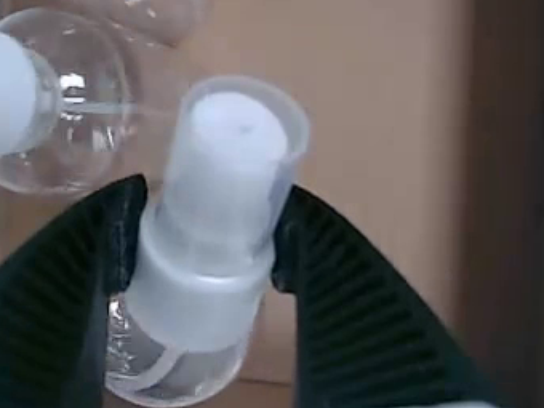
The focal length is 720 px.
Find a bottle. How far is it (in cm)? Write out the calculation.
Position in the image: (180, 325)
Endpoints: (141, 224), (270, 265)
Apparent span = sqrt((270 - 141)^2 + (265 - 224)^2) = 135 px
Real span ≈ 2.4 cm
Distance from the camera = focal length * real span / apparent span = 720 * 2.4 / 135 = 12.8 cm
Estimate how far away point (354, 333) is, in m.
0.098
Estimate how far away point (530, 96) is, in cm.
21.7
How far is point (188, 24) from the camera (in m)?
0.228
